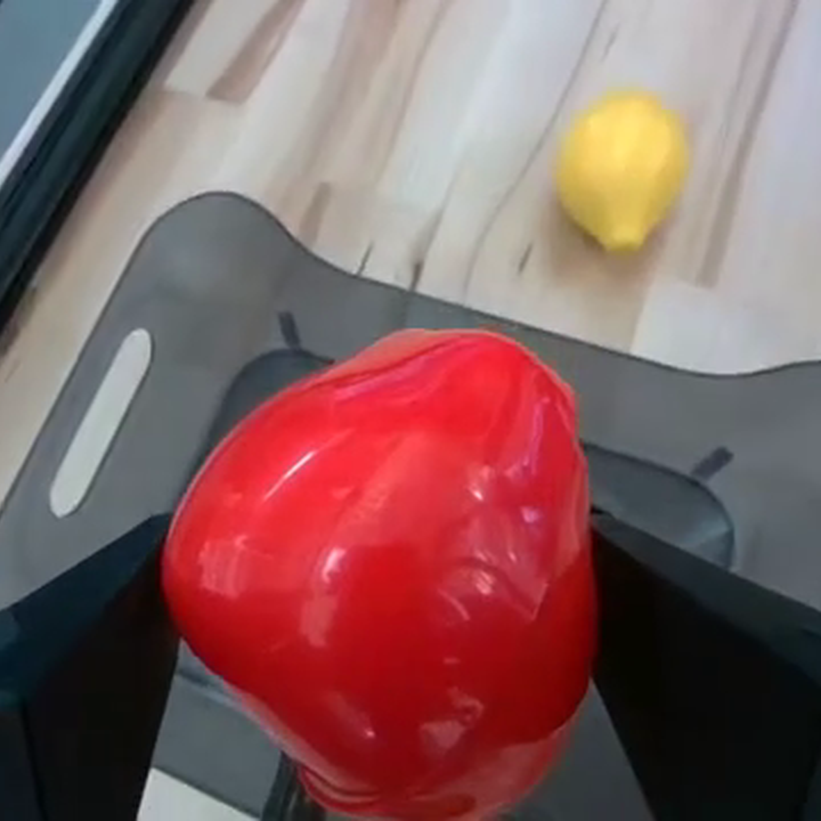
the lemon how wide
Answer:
4.2 centimetres
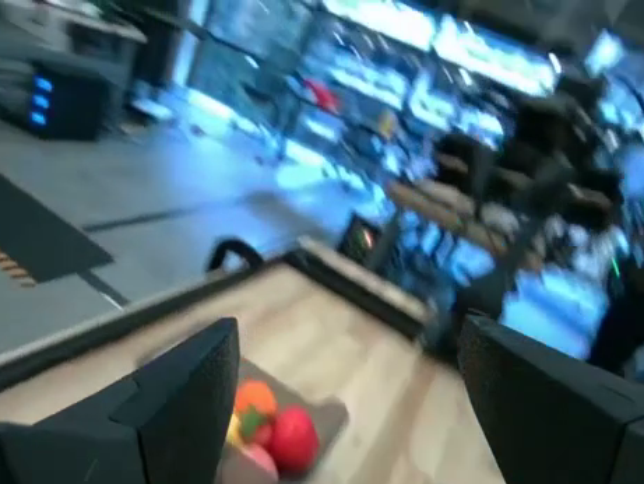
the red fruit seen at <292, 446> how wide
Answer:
5.0 centimetres
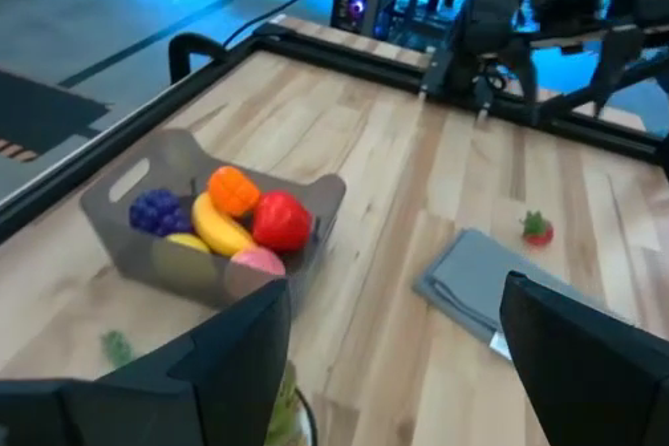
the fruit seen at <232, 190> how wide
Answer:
5.2 centimetres
